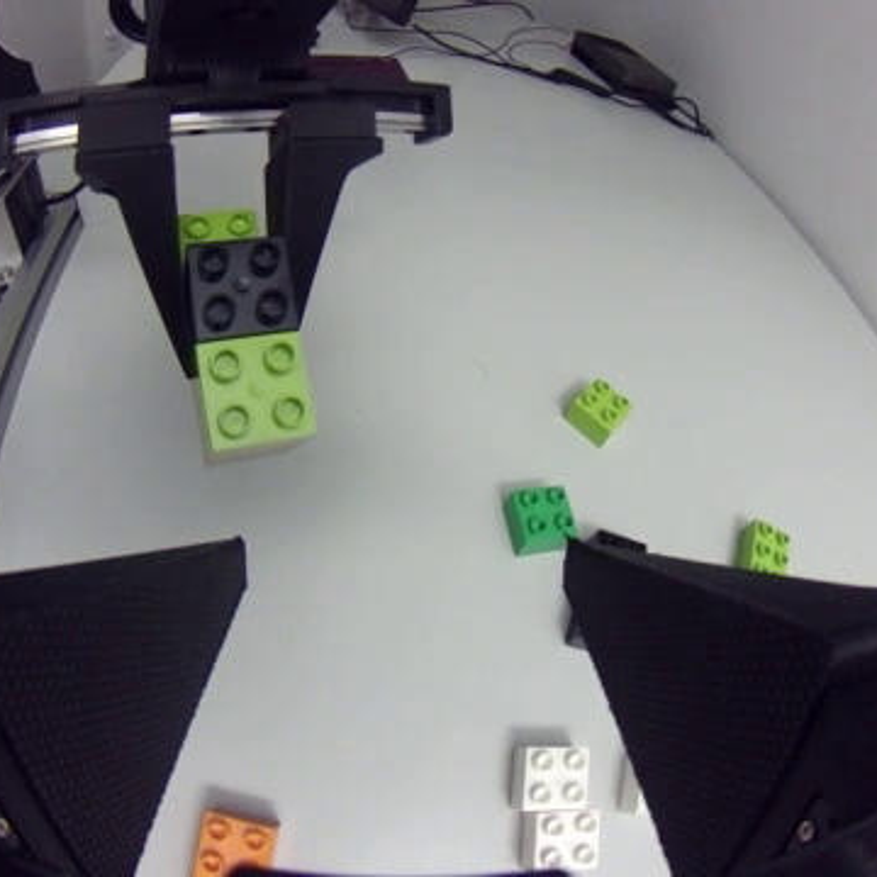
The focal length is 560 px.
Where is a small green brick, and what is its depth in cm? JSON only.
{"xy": [252, 386], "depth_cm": 15.1}
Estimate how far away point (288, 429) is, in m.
0.153
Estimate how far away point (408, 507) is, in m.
0.298
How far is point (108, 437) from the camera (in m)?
0.294
